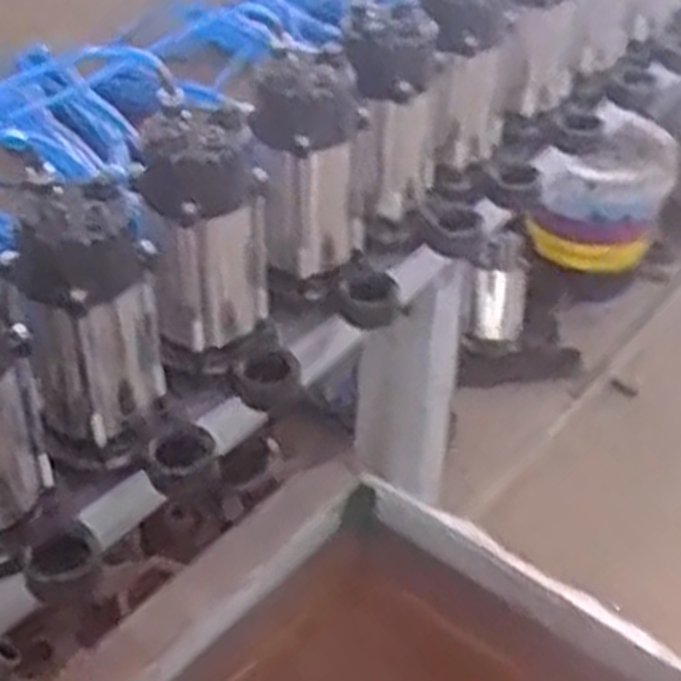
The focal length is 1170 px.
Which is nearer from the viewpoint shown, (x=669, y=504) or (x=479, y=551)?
(x=479, y=551)

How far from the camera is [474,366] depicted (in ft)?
7.160

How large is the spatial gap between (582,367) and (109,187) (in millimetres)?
1409

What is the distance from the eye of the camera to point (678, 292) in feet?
7.357

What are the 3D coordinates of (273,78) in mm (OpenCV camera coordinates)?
(-57, -224, 988)

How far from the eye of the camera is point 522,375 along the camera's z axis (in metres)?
2.121

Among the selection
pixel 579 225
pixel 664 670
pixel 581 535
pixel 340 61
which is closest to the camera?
pixel 664 670

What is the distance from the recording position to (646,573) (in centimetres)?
178.0

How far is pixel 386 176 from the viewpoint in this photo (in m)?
1.129

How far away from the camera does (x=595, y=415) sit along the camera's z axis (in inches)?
76.60

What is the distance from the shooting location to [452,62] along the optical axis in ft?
3.694

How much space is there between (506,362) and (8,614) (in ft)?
4.626

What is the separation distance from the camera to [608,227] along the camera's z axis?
7.321ft

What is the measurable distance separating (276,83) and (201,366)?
254mm

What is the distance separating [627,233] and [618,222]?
2.9cm

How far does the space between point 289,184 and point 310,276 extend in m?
0.101

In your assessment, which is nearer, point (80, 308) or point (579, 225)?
point (80, 308)

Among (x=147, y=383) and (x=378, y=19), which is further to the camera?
(x=378, y=19)

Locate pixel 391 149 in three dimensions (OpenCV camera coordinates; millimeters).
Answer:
(49, -184, 1124)

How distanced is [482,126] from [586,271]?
111.7 cm

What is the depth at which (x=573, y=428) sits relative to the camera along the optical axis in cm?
191.3

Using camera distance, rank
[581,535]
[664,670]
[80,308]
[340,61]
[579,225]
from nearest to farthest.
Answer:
[80,308] → [664,670] → [340,61] → [581,535] → [579,225]

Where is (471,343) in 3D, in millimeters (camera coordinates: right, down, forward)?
(238, 4, 2189)
